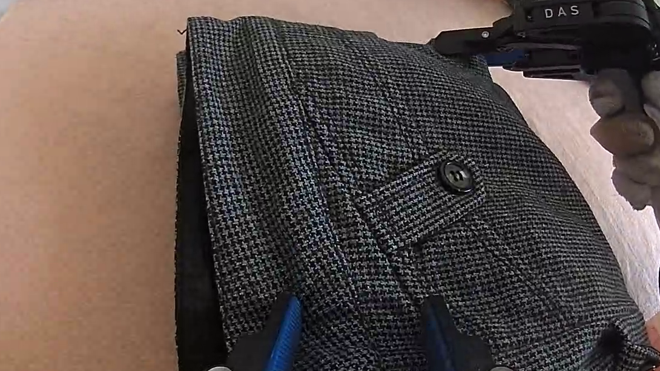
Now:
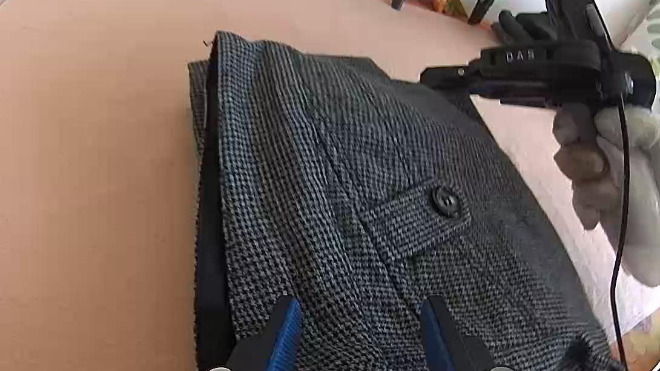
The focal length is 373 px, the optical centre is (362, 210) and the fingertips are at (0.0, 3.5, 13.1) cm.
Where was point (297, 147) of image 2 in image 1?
[281, 130]
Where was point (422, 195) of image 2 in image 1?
[429, 171]
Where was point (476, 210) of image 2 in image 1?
[491, 185]
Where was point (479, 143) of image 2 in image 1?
[497, 109]
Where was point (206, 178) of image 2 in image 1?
[185, 175]
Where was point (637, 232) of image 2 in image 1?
out of view
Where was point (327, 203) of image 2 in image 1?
[318, 190]
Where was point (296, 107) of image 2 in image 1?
[280, 83]
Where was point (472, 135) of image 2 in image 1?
[489, 101]
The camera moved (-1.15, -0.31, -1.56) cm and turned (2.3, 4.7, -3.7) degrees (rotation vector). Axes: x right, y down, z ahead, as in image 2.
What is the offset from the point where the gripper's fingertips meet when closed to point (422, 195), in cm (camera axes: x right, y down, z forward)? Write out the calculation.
Same point in image 1: (429, 171)
Lens distortion: small
Corrected for the turn = (429, 171) rotated by (-2.3, -4.7, 3.7) degrees = (400, 190)
Shift in x = 400 − 422 = -22 px
Pixels from centre = 400 − 362 = 38 px
Depth = (focal length × move right − pixels from centre × move ahead) ÷ shift = (373 × (-1.15) − 38 × (-1.56)) ÷ (-22) = (-428.95 − (-59.28)) ÷ (-22) = -369.67 ÷ (-22) = 16.8 cm
Right of the camera = (x − centre x) × depth ÷ focal length = (422 − 362) × 16.8 ÷ 373 = 2.7 cm
Down from the camera = (y − centre y) × depth ÷ focal length = (195 − 210) × 16.8 ÷ 373 = -0.7 cm
From the fingertips = (right, down, depth) − fingertips = (2.7, -0.7, 16.8) − (0.0, 3.5, 13.1) = (2.7, -4.2, 3.7) cm
Is that point where the fingertips would close? no
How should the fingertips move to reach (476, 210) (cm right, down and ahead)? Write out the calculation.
Same point in image 1: (491, 185)
Lens distortion: too large to triangulate
Depth ≈ 18.2 cm
Right of the camera = (x − centre x) × depth ÷ focal length = (476 − 362) × 18.2 ÷ 373 = 5.6 cm
Down from the camera = (y − centre y) × depth ÷ focal length = (210 − 210) × 18.2 ÷ 373 = 0.0 cm
From the fingertips = (right, down, depth) − fingertips = (5.6, 0.0, 18.2) − (0.0, 3.5, 13.1) = (5.6, -3.5, 5.1) cm
Is that point where the fingertips would close? no
